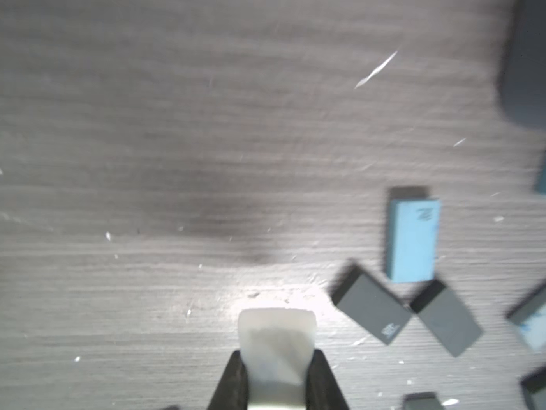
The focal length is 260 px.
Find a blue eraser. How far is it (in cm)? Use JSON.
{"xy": [414, 214], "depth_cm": 14.0}
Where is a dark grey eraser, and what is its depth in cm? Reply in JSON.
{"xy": [441, 310], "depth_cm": 15.5}
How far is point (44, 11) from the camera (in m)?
0.111
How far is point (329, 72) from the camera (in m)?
0.129
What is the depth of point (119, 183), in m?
0.129
